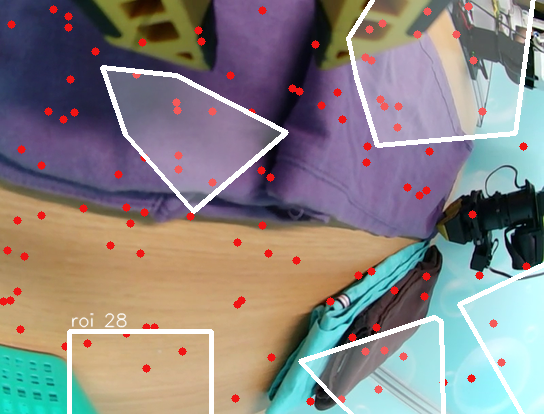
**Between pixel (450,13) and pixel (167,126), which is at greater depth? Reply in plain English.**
Depth comparison of pixel (450,13) and pixel (167,126): the farther is pixel (450,13).

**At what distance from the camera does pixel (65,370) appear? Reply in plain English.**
The estimated depth of pixel (65,370) from the camera is 11.7 cm.

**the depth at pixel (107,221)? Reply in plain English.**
Pixel (107,221) sits 13.1 cm from the camera.

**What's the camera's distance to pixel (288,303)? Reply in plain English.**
Relative to the camera, pixel (288,303) sits at a depth of 26.0 cm.

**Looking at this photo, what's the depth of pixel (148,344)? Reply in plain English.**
The distance from the camera to pixel (148,344) comes out to 17.5 cm.

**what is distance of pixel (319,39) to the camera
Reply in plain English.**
The depth at pixel (319,39) is 7.8 cm.

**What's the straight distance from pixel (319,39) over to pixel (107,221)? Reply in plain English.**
Between pixel (319,39) and pixel (107,221), the distance is 12.7 cm.

